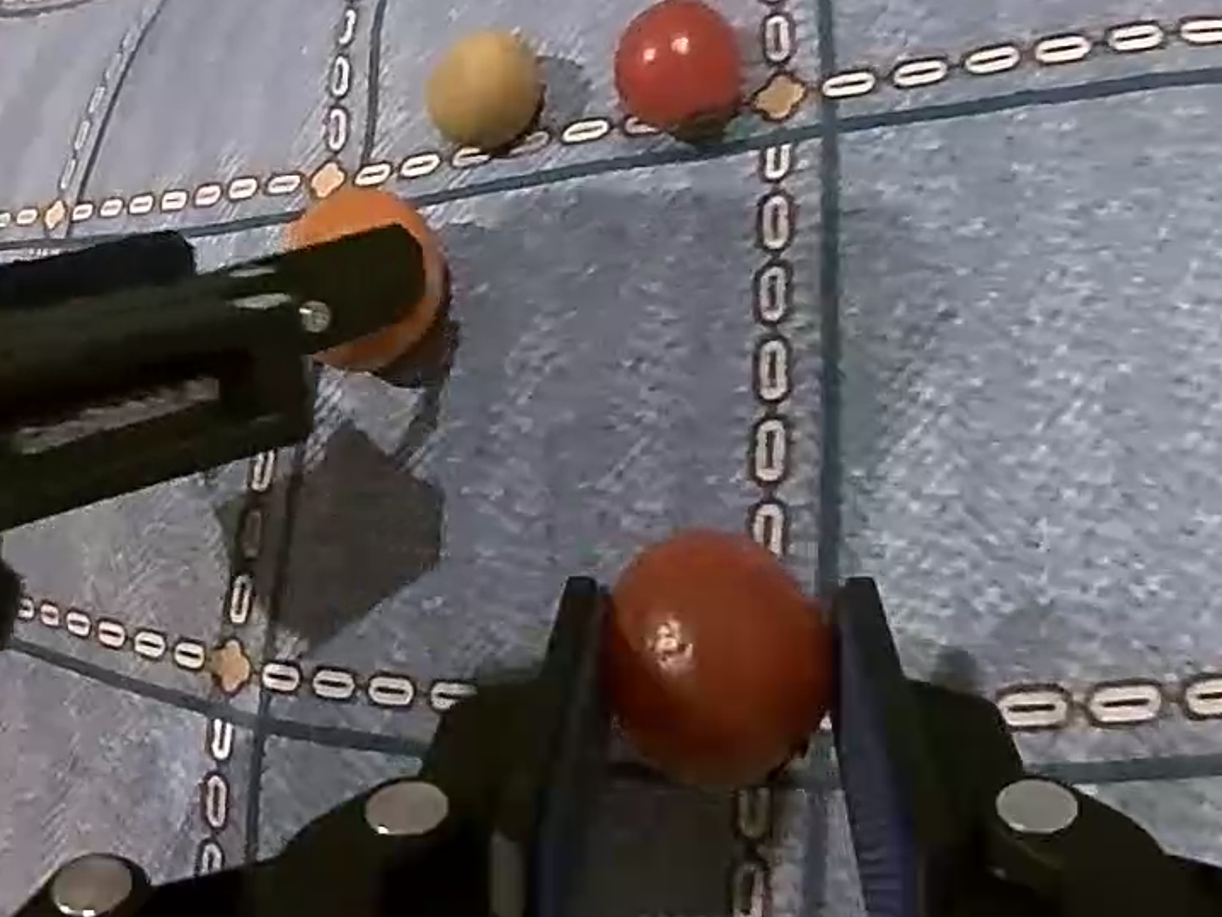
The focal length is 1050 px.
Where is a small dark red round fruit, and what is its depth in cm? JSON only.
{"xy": [718, 667], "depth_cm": 10.6}
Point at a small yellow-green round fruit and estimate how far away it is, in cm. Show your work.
Location: (489, 82)
Opposite edges: (484, 29), (484, 147)
Span in the image = 147 - 29 = 118 px
Real span: about 2.8 cm
Distance = focal length * real span / span in the image = 1050 * 2.8 / 118 = 24.9 cm
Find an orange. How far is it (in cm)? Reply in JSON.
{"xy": [358, 198], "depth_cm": 22.4}
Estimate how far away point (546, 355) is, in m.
0.223
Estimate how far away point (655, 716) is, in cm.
10.8
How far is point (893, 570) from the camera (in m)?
0.179
